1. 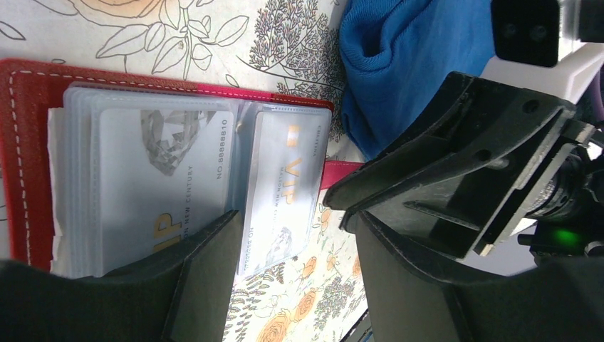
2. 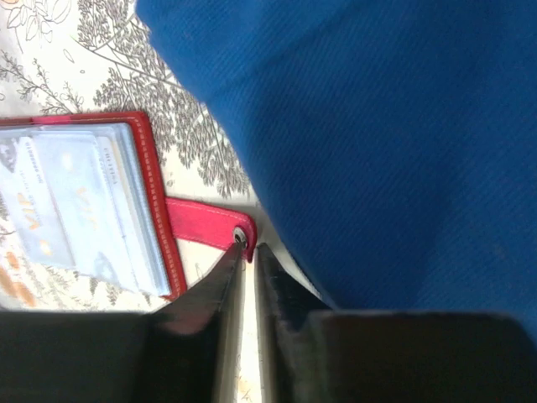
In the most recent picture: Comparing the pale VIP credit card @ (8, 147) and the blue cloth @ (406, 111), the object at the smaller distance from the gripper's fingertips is the blue cloth.
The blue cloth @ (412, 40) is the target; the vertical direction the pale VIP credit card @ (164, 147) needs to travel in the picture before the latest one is up.
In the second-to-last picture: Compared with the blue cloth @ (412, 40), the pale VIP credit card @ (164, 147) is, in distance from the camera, closer.
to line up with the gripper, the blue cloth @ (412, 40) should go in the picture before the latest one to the left.
